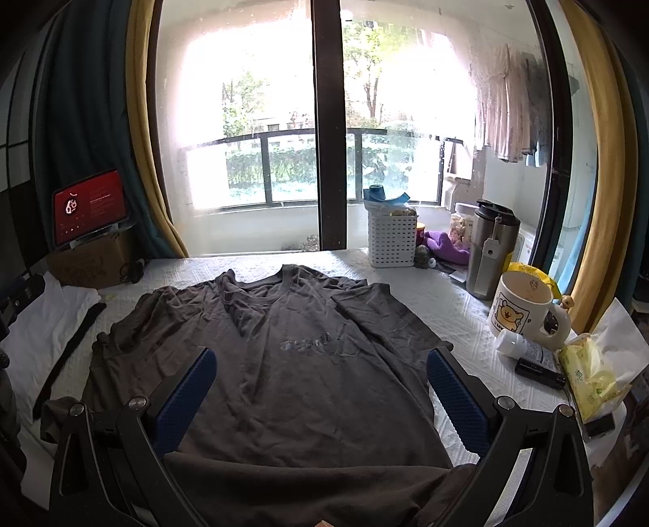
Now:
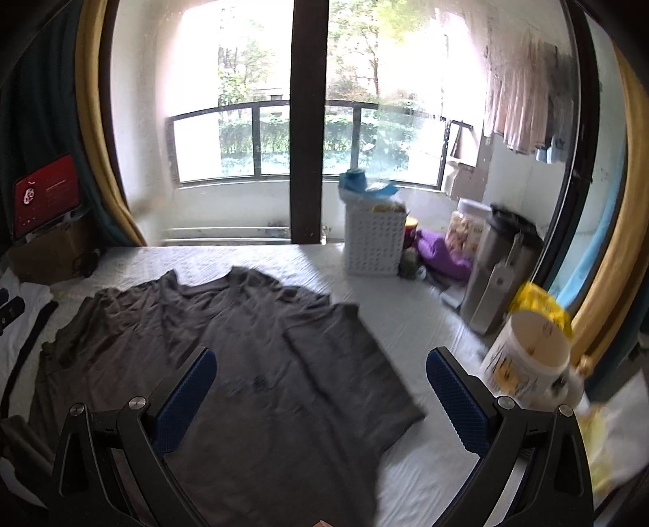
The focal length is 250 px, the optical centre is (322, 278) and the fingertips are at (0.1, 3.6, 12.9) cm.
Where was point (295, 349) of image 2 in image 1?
[348, 314]
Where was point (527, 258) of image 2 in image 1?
[509, 233]
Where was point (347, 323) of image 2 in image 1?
[383, 295]
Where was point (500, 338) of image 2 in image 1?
[497, 292]
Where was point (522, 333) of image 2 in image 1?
[513, 286]
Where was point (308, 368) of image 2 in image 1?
[360, 325]
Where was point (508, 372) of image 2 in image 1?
[507, 312]
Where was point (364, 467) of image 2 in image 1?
[417, 382]
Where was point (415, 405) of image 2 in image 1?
[443, 342]
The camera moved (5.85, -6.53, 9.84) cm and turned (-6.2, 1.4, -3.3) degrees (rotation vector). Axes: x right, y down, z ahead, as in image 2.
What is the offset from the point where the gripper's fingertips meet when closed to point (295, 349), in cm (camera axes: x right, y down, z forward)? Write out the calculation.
Match in image 1: (348, 314)
Lens distortion: small
Corrected for the turn = (348, 314) rotated by (6.2, -1.4, 3.3) degrees = (340, 288)
Shift in y = 288 - 349 = -61 px
Pixels from centre = 288 - 278 = 10 px
Depth = (focal length * move down - pixels from centre * move ahead) / shift = (250 * (-6.53) - 10 * 9.84) / (-61) = (-1632.5 - 98.4) / (-61) = -1730.9 / (-61) = 28.4 cm
Right of the camera: about -3.1 cm
Down from the camera: about 8.3 cm
Offset = (right, down, depth) - fingertips = (-3.1, 8.3, 28.4) - (0.1, 3.6, 12.9) = (-3.2, 4.7, 15.5) cm
Between the fingers? no
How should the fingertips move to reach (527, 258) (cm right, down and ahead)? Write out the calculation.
Match in image 1: (509, 233)
Lens distortion: too large to triangulate
Estimated depth: about 20.9 cm
Right of the camera: about 23.0 cm
Down from the camera: about -2.3 cm
Offset = (right, down, depth) - fingertips = (23.0, -2.3, 20.9) - (0.1, 3.6, 12.9) = (22.9, -5.9, 8.0) cm
Between the fingers? no
